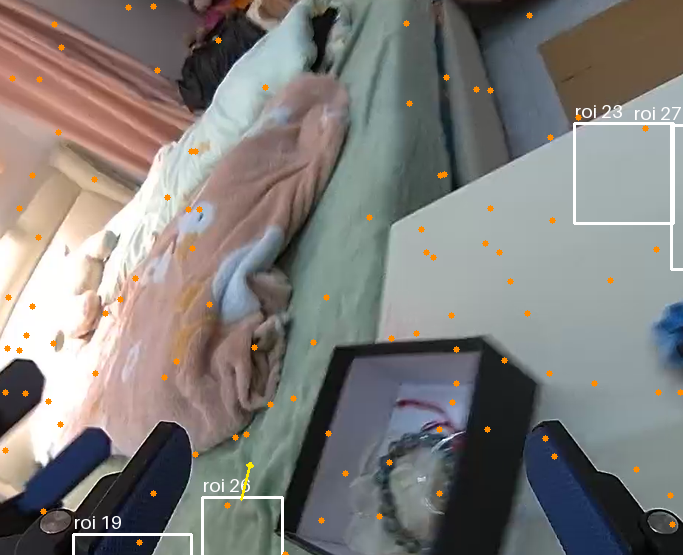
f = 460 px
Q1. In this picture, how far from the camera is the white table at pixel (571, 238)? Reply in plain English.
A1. Looks like 23.8 centimeters.

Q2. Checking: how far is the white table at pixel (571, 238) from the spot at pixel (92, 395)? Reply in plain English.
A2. Around 107.8 centimeters.

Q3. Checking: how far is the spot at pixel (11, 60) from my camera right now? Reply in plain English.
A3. It's roughly 158.9 centimeters from the lens.

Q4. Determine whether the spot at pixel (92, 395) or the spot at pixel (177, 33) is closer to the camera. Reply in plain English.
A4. The spot at pixel (92, 395), I think.

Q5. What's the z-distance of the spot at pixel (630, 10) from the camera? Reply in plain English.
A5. I'd say 87.5 centimeters.

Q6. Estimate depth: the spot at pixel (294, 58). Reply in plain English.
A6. Depth: 80.2 centimeters.

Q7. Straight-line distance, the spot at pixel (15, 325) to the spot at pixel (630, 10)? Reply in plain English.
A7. Around 254.2 centimeters, point to point.

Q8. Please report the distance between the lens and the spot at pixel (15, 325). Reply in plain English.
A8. Around 167.4 centimeters.

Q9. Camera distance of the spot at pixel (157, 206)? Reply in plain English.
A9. Roughly 116.4 centimeters.

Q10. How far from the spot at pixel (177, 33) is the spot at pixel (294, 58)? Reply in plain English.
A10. My estimate is 174.3 centimeters.

